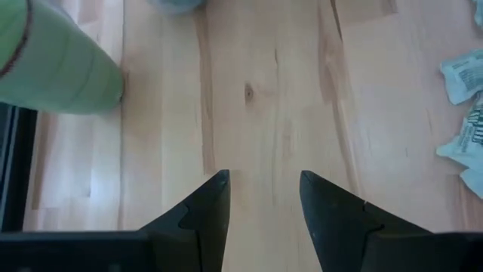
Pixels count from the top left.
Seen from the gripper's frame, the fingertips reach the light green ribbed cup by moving 15.6cm to the left, 3.4cm up and 10.2cm forward.
